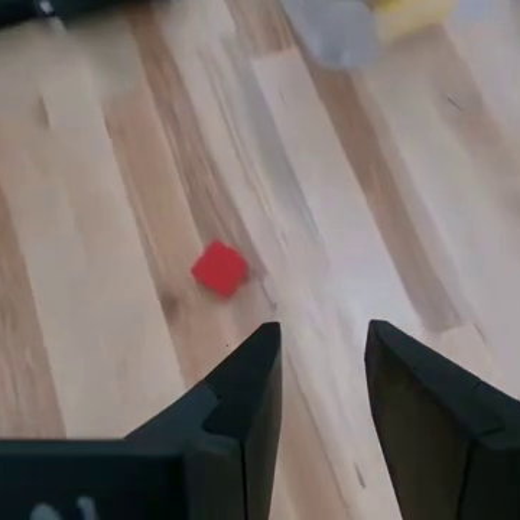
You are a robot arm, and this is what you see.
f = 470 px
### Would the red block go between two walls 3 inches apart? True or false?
true

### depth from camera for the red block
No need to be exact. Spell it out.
thirteen inches

